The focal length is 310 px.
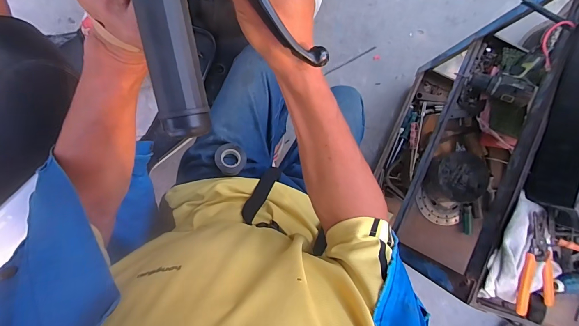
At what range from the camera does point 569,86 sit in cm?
48.9

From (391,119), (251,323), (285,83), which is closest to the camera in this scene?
(251,323)

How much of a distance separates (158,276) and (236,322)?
103mm

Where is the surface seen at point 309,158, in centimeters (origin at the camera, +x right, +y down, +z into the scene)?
(2.3, -0.5, 35.3)

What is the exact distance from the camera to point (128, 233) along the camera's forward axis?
57.8 cm

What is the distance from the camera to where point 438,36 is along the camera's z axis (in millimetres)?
1189

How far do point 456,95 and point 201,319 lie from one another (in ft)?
2.639

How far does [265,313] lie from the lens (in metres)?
0.247

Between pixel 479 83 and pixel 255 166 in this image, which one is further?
pixel 479 83

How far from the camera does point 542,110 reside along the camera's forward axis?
50.9 centimetres

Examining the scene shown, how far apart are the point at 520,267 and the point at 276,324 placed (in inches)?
16.70

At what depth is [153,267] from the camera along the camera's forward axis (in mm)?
311

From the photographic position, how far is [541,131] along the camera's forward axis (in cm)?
49.6

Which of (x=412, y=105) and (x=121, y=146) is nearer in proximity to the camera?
(x=121, y=146)

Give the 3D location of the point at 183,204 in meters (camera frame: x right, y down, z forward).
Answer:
(-0.202, 0.080, 0.593)

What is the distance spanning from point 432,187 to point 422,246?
177 mm

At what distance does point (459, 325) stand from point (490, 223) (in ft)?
3.293

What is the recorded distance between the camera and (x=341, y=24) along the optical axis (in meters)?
1.152

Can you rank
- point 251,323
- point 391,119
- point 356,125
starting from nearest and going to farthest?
point 251,323, point 356,125, point 391,119

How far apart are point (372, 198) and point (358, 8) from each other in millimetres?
1010

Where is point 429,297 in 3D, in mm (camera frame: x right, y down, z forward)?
(583, 562, 1293)

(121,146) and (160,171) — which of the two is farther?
(160,171)

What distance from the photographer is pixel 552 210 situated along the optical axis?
19.85 inches
